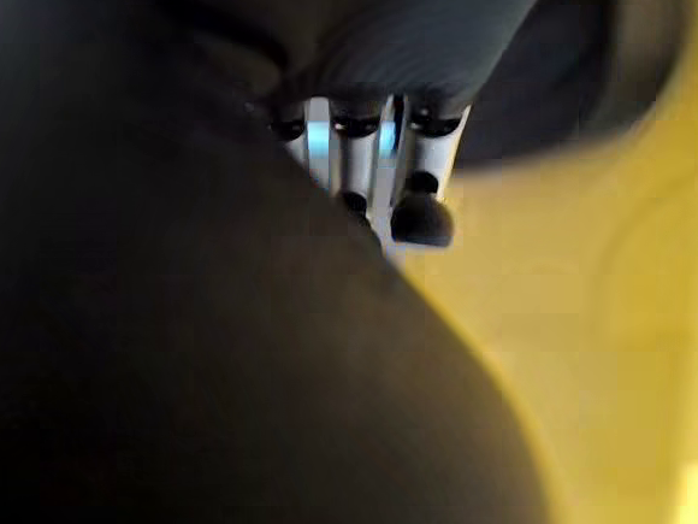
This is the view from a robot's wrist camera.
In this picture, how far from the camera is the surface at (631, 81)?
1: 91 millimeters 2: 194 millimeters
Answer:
2
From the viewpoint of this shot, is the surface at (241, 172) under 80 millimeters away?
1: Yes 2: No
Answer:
1
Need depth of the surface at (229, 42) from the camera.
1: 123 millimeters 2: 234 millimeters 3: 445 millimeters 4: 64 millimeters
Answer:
4
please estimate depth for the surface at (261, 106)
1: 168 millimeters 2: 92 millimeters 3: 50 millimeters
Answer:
2
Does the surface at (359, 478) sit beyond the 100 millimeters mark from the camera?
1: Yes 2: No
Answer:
2
